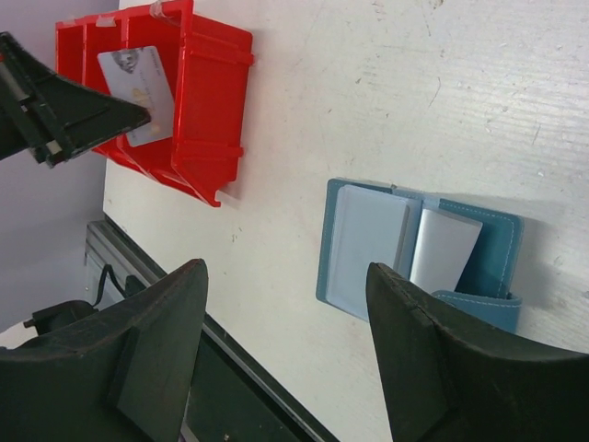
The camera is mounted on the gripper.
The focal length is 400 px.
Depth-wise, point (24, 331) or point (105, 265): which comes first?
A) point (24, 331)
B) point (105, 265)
A
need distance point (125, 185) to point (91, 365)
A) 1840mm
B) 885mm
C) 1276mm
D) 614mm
D
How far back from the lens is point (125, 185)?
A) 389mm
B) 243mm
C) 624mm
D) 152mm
C
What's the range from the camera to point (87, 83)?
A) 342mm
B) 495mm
B
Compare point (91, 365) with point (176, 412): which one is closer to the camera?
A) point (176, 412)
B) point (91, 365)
B
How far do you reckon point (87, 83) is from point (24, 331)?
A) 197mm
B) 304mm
B
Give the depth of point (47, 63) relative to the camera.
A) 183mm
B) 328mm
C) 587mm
C
